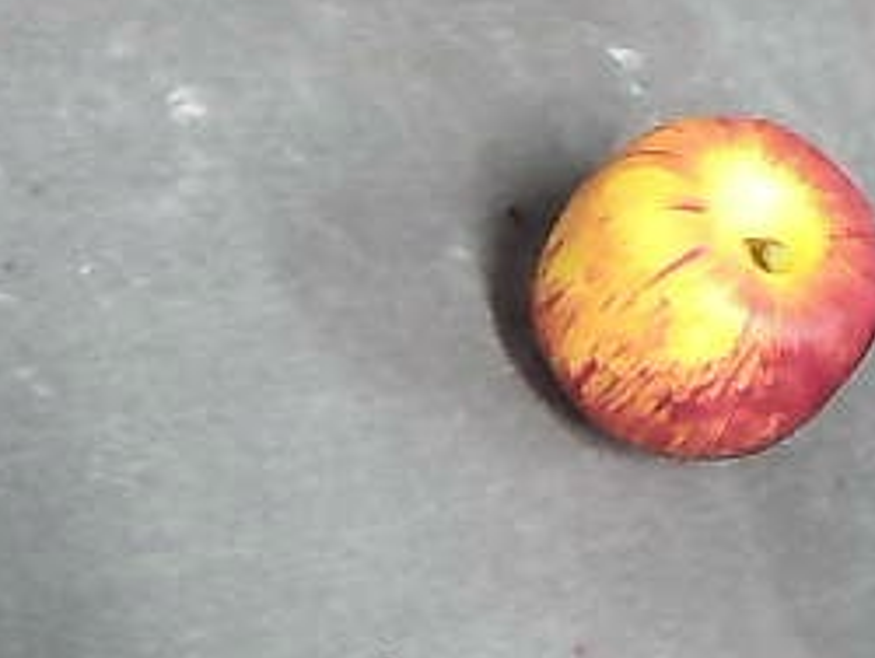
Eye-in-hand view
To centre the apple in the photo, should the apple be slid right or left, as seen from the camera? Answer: Left.
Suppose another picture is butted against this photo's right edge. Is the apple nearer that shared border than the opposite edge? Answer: Yes.
